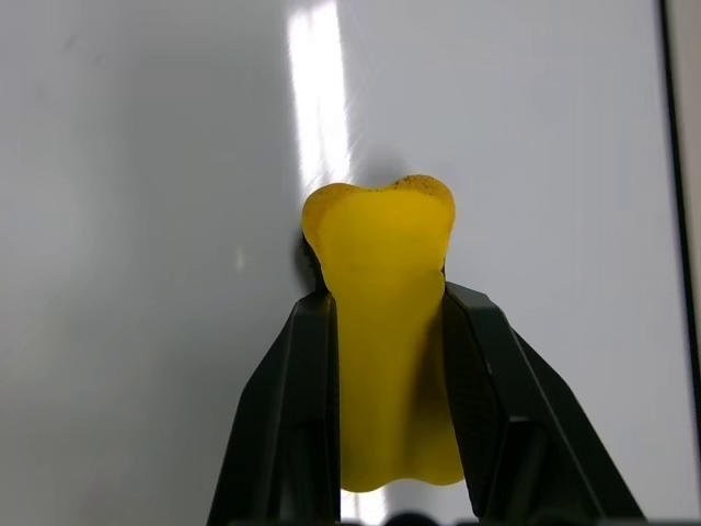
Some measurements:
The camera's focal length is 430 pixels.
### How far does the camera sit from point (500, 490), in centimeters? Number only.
6.7

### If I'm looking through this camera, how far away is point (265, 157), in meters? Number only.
0.106

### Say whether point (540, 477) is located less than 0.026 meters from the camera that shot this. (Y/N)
N

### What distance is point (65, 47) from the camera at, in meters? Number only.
0.094

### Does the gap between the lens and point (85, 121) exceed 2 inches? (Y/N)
Y

